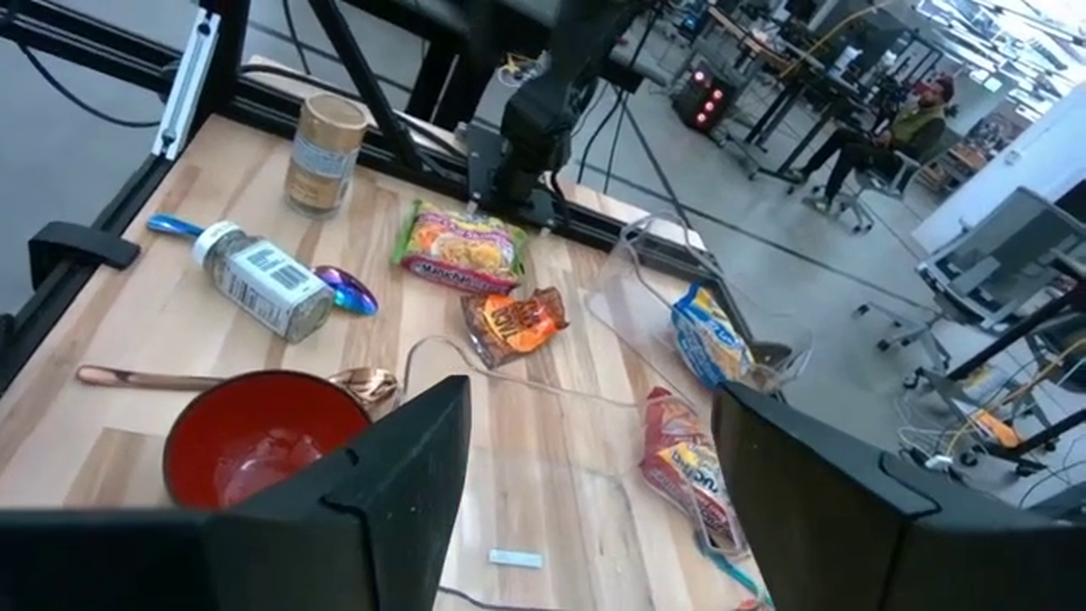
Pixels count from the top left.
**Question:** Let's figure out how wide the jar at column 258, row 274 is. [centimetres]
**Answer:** 5.4 cm

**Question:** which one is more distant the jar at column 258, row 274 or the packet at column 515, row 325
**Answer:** the packet

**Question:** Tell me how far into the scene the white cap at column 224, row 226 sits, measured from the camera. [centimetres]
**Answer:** 44.1 cm

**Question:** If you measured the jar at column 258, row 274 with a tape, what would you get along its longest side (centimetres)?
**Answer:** 11.3 cm

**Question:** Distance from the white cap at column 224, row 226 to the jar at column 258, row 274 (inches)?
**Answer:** 2.1 in

